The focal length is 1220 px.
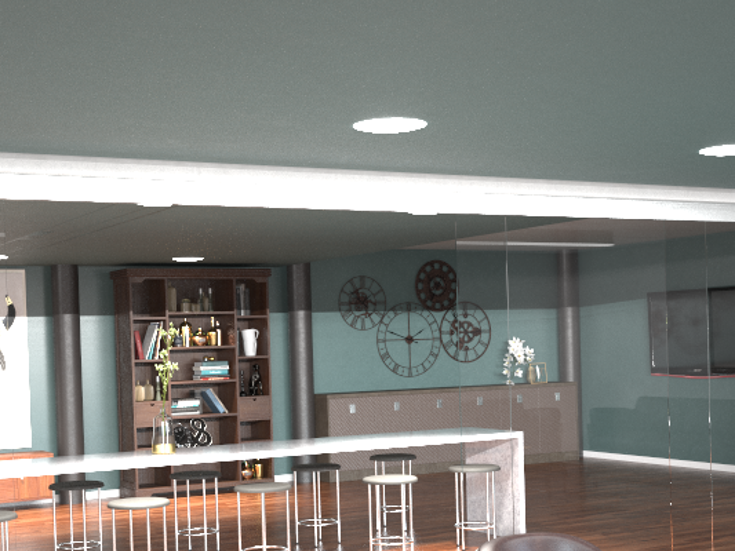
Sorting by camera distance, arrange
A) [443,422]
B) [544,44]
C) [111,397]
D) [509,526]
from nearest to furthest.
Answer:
[544,44], [509,526], [111,397], [443,422]

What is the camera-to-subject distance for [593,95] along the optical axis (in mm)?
3764

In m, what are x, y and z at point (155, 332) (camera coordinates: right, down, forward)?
(-1.83, 0.50, 10.54)

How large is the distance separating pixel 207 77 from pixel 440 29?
0.75m

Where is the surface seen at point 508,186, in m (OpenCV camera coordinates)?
(0.64, -0.40, 5.64)

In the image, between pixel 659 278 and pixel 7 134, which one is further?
pixel 659 278

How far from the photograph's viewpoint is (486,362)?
18.5 feet

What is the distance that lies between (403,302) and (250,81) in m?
8.91

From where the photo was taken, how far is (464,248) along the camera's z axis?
5626mm

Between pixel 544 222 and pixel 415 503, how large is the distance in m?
4.37

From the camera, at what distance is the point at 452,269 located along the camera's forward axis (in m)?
12.6

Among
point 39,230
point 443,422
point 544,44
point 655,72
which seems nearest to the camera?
point 544,44

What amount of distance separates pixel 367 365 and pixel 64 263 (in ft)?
10.6

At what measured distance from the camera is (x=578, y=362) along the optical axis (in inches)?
232

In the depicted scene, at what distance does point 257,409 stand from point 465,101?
739 centimetres

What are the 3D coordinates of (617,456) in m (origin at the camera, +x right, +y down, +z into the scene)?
(1.23, 0.90, 5.99)

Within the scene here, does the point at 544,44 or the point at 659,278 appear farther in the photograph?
the point at 659,278

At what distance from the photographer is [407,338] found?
12250 millimetres

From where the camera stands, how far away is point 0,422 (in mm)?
4547

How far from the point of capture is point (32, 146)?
4393 mm

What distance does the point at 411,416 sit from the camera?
1177 centimetres

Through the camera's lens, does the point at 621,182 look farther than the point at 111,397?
No

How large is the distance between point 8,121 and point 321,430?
7788mm
